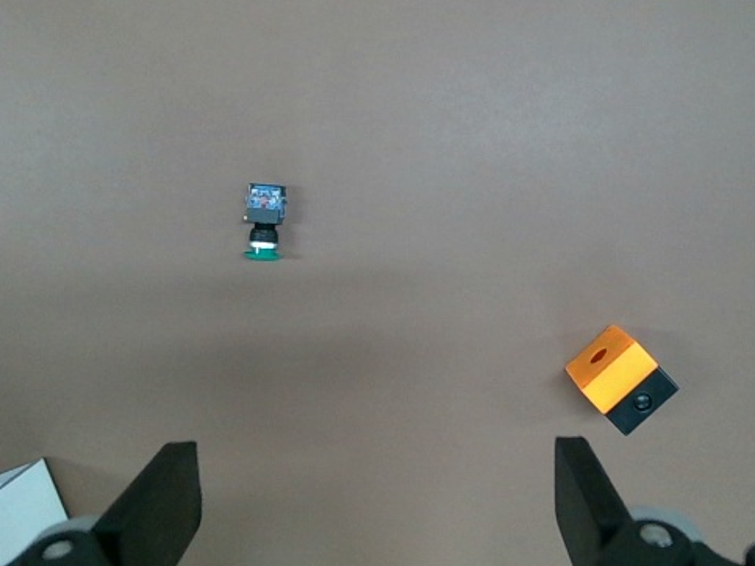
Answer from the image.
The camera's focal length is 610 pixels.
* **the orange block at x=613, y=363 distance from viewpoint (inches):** 22.9
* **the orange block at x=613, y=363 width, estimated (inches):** 2.8
